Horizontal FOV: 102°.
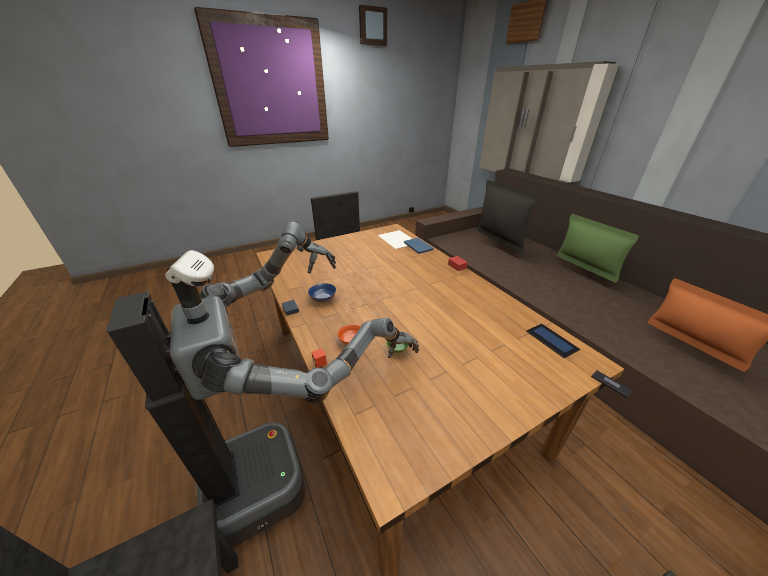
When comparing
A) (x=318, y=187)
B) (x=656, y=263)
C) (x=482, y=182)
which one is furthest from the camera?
(x=482, y=182)

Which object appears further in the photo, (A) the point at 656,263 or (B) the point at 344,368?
(A) the point at 656,263

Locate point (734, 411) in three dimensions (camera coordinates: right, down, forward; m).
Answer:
(1.874, 0.660, 1.660)

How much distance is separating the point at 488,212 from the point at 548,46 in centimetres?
194.7

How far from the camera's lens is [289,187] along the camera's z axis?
4.085 metres

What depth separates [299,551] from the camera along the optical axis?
1.461 m

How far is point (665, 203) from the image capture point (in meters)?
2.792

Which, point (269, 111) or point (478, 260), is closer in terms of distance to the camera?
point (478, 260)

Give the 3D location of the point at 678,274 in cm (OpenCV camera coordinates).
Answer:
(229.4, -10.5, 241.9)

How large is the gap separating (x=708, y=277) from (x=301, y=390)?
2959mm

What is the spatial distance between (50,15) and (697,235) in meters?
5.337

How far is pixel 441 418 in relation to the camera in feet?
3.899

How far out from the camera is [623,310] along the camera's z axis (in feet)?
7.896

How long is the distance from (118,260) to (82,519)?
9.567 ft

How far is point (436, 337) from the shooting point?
1.571 m

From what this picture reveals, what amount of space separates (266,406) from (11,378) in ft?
6.545

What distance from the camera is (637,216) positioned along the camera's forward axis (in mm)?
2556

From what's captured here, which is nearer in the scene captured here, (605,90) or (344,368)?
(344,368)

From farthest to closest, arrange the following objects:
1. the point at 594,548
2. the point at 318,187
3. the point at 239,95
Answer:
the point at 318,187 > the point at 239,95 > the point at 594,548

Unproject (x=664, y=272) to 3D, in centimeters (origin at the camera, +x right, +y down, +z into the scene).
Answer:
(225.3, -12.4, 249.4)

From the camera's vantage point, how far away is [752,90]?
7.223 feet

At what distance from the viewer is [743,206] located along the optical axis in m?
2.375

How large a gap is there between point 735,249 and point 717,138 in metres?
0.968
